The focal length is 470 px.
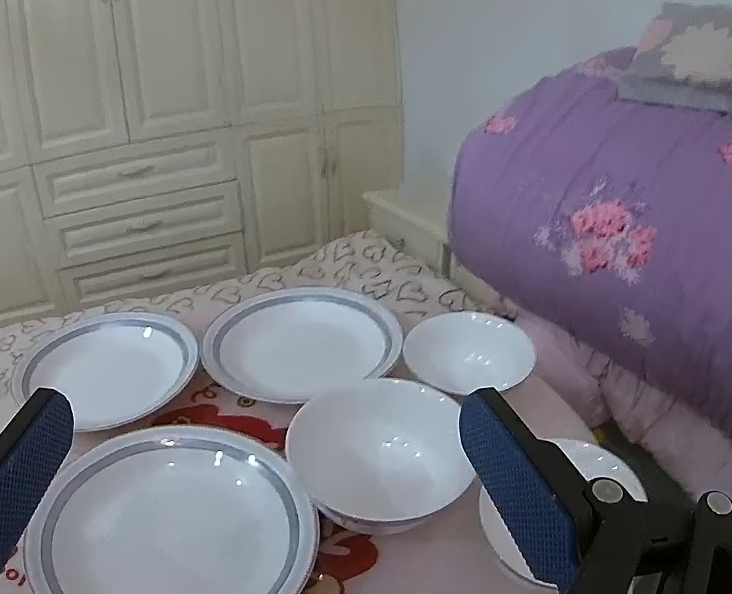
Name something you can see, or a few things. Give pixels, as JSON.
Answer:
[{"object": "folded purple floral quilt", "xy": [689, 229]}]

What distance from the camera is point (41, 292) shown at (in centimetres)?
154.8

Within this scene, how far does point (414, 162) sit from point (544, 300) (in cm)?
157.1

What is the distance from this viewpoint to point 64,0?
3.700 feet

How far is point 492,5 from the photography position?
1329mm

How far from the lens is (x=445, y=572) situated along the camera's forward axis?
274mm

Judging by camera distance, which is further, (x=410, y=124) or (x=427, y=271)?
(x=410, y=124)

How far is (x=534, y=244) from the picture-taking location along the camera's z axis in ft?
1.896

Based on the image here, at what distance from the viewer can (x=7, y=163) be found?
1.279 meters

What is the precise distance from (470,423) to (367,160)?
2.013 m

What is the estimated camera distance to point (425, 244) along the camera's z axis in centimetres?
150.2

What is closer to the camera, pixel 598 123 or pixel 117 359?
pixel 117 359

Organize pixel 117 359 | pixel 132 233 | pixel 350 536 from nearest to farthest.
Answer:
pixel 350 536
pixel 117 359
pixel 132 233

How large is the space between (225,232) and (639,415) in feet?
5.444

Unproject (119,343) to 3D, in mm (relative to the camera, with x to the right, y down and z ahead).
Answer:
(-279, 58, 481)

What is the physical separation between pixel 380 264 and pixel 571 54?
90.5cm

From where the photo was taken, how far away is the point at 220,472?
12.84 inches

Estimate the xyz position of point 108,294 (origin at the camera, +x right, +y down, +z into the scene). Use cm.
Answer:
(-104.3, 0.4, 170.3)
